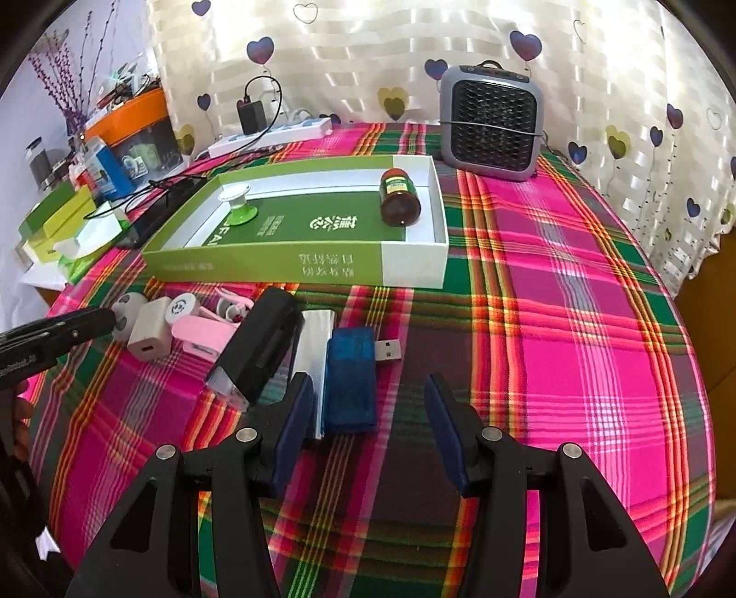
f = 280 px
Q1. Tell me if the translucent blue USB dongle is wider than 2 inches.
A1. no

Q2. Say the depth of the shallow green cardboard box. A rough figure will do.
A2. 7 inches

